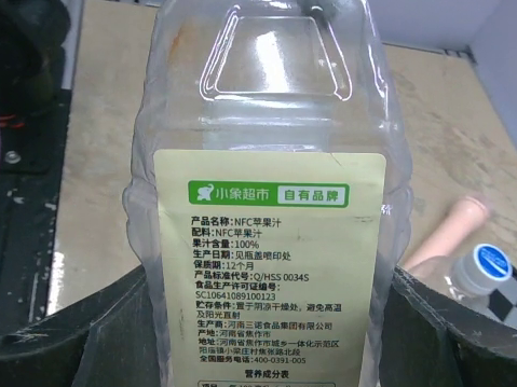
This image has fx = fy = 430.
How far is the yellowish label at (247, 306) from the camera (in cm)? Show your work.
Physical size ≈ 4.9 cm
Edge pixels: (167, 306), (368, 306)
Size in the image = 368 − 167 = 201 px
Distance from the camera = focal length × physical size / size in the image = 430 × 4.9 / 201 = 10.5 cm
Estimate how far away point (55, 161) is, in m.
0.467
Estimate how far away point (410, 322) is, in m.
0.095
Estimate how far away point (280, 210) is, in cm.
9.4
